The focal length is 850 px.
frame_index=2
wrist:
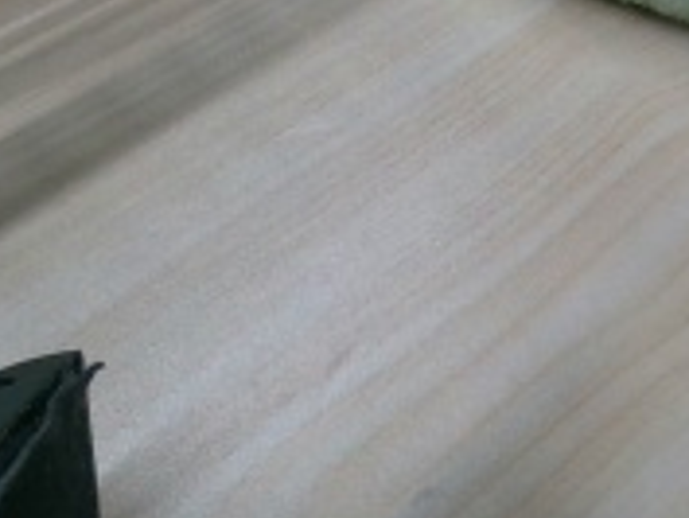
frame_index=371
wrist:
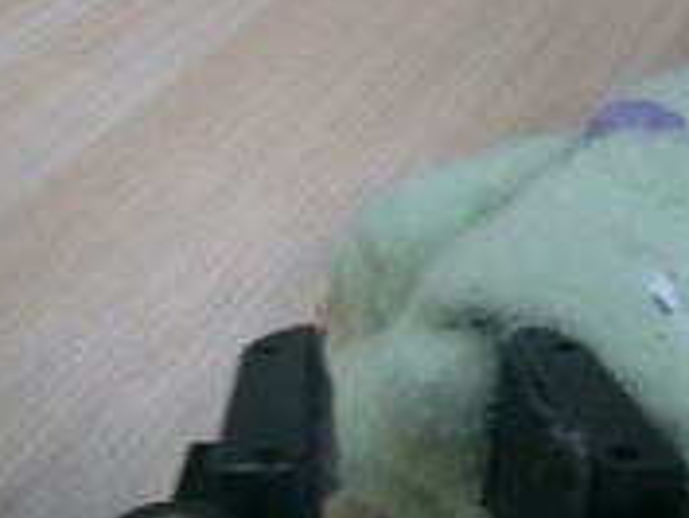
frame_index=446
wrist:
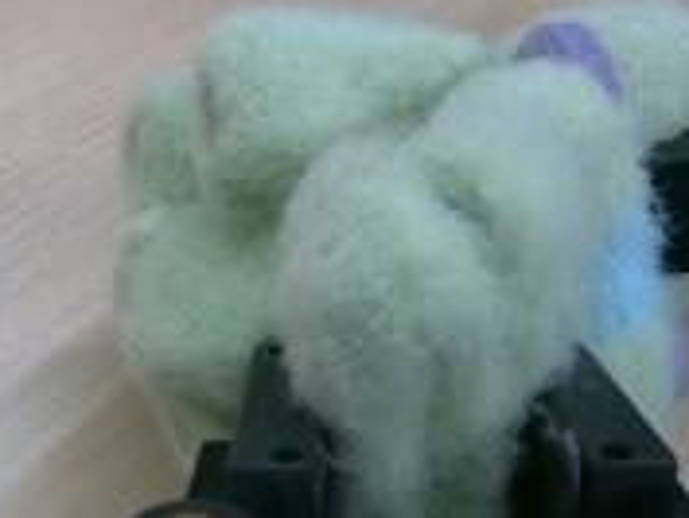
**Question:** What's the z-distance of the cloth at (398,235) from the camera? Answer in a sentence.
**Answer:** The photo places the cloth at (398,235) at a depth of 0.074 m.

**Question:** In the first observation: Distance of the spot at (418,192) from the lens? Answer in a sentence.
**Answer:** The spot at (418,192) appears at a camera distance of 0.143 m.

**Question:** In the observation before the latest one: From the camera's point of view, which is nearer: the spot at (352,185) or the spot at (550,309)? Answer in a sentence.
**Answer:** Of the two, the spot at (352,185) and the spot at (550,309), the one nearest the camera is the spot at (550,309).

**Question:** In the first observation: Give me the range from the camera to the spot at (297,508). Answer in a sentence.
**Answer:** From where the picture was taken, the spot at (297,508) is about 0.110 m away.

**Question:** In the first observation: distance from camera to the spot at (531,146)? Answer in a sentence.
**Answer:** The depth of the spot at (531,146) is 0.152 m.

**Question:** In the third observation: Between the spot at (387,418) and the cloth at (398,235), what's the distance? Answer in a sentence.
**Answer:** The estimated distance from the cloth at (398,235) to the spot at (387,418) is 0.017 m.

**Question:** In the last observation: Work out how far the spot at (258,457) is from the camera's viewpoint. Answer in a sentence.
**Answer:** Along the camera's viewing axis, the spot at (258,457) is 0.072 m out.

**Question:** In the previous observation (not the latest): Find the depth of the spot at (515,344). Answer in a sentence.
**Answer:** From where the picture was taken, the spot at (515,344) is about 0.094 m away.

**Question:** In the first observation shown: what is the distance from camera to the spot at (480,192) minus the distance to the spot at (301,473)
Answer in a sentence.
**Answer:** The camera's distance to the spot at (480,192) is greater than its distance to the spot at (301,473) by 0.032 m.

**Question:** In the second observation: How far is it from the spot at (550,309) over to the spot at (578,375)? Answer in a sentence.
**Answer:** Measured point to point, the spot at (550,309) and the spot at (578,375) are 0.012 m apart.

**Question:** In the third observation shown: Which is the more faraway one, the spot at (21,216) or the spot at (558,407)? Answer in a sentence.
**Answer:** Looking at the spot at (21,216) and the spot at (558,407), the one further back is the spot at (21,216).

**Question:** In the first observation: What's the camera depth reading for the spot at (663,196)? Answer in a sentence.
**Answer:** The range from the camera to the spot at (663,196) is 0.151 m.

